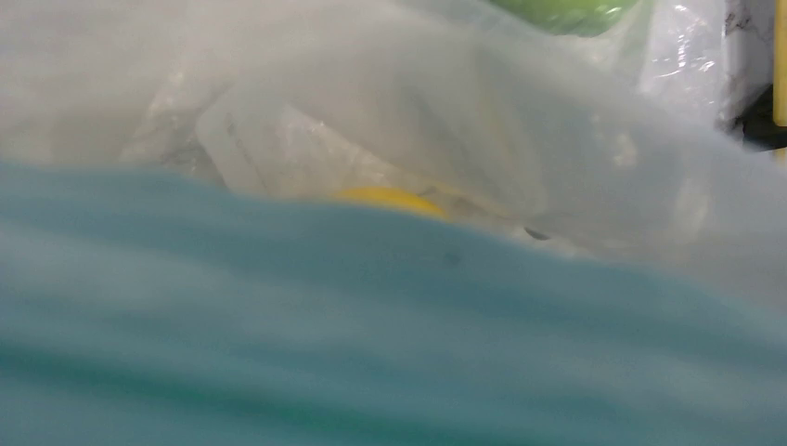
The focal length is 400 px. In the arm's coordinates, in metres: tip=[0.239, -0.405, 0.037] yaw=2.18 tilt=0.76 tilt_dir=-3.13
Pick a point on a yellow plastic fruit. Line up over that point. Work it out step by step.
Yellow plastic fruit: at (380, 197)
Where the gripper would land: (354, 260)
Error right in the picture ≈ 0.011 m
Error up in the picture ≈ 0.025 m
Picture right, in the arm's axes = (cos(yaw), sin(yaw)) = (cos(2.18), sin(2.18)) = (-0.572, 0.820)
Picture up, in the arm's axes = (-sin(yaw), cos(yaw)) = (-0.820, -0.572)
Move = error right × picture right + error up × picture up = 0.011 × (-0.572, 0.820) + 0.025 × (-0.820, -0.572) = (-0.027, -0.005) m
Goal = tip + move = (0.239, -0.405) + (-0.027, -0.005) = (0.212, -0.410) m
Length of the move = √((-0.027)² + (-0.005)²) = 0.027 m
Lined up to begin with (within 0.02 m)? 0.027 ≥ 0.02, so no
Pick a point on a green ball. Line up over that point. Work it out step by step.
Green ball: at (566, 22)
Where the gripper would land: (354, 260)
Error right in the picture ≈ 0.112 m
Error up in the picture ≈ 0.101 m
Picture right, in the arm's axes = (cos(yaw), sin(yaw)) = (cos(2.18), sin(2.18)) = (-0.572, 0.820)
Picture up, in the arm's axes = (-sin(yaw), cos(yaw)) = (-0.820, -0.572)
Move = error right × picture right + error up × picture up = 0.112 × (-0.572, 0.820) + 0.101 × (-0.820, -0.572) = (-0.147, 0.034) m
Goal = tip + move = (0.239, -0.405) + (-0.147, 0.034) = (0.092, -0.371) m
Length of the move = √((-0.147)² + 0.034²) = 0.151 m
Lined up to begin with (within 0.02 m)? 0.151 ≥ 0.02, so no
